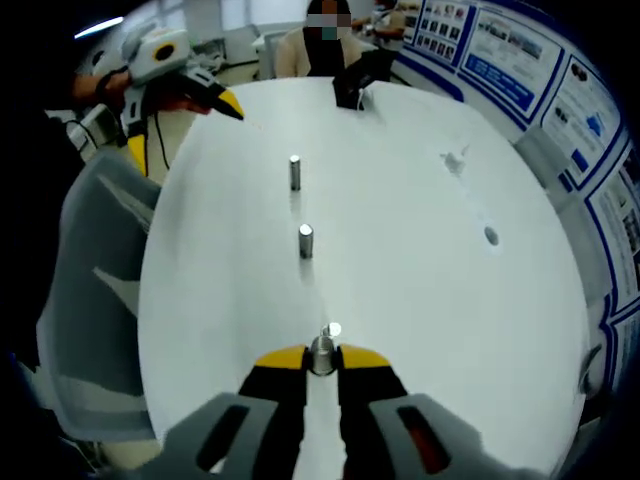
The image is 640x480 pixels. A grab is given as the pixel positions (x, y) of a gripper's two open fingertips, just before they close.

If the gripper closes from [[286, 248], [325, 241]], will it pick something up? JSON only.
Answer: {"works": true}

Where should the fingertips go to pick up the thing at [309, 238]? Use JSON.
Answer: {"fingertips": [[290, 244], [321, 244]]}

